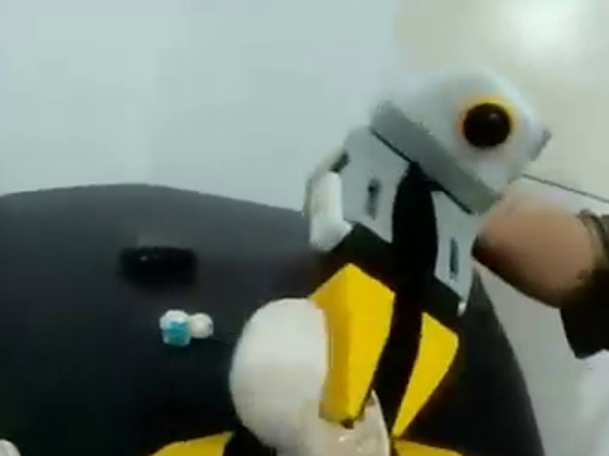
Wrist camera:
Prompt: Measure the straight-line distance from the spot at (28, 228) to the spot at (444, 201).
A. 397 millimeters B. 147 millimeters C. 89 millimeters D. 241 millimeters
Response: A

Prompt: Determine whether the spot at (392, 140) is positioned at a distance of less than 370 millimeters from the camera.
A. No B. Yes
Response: B

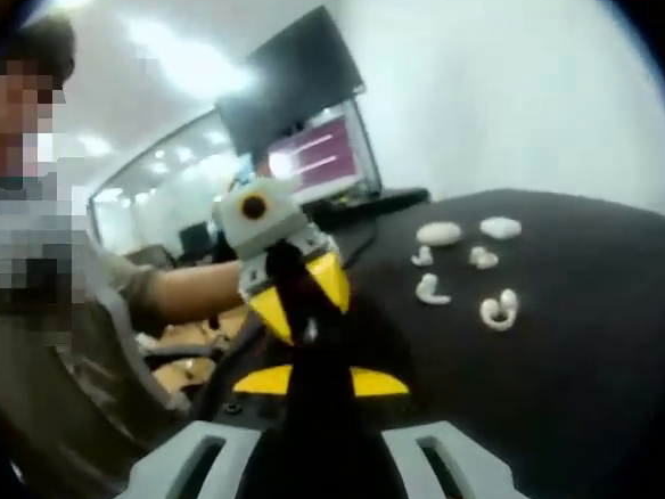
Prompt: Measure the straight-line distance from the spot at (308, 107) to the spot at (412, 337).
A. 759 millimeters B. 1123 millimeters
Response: A

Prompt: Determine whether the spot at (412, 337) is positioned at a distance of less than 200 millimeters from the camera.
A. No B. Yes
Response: B

